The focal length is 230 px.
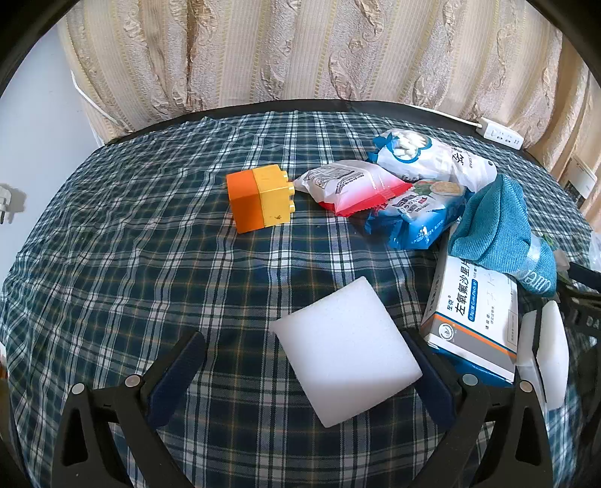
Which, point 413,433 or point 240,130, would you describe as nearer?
point 413,433

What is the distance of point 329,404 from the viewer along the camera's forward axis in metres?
0.074

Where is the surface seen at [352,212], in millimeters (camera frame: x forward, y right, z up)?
(141, 32, 32)

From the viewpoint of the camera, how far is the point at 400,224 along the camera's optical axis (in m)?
0.128

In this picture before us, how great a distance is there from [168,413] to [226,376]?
0.044 meters

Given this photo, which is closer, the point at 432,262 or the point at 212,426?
the point at 212,426

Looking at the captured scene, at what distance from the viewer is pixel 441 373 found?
0.065 metres

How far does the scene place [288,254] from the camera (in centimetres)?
14.8

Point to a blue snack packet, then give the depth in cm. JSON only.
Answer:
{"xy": [413, 216], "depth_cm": 12.5}

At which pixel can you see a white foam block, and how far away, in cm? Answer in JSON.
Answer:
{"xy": [346, 353], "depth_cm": 8.3}

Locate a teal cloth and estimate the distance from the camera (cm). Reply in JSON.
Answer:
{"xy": [500, 225], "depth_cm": 9.6}

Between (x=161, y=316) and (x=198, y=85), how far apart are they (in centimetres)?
41.5

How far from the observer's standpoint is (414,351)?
0.084m

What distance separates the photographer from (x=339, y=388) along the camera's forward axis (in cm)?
7.7

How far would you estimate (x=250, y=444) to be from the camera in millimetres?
83

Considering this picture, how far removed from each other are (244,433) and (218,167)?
22.9 cm

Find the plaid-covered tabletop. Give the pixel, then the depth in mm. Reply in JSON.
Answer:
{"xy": [150, 263], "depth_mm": 144}

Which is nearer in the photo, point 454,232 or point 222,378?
point 222,378

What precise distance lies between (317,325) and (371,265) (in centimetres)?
6.7

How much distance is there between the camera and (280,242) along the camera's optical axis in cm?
15.3

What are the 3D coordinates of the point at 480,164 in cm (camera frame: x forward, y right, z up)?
(15.3, 16.5, 9.2)
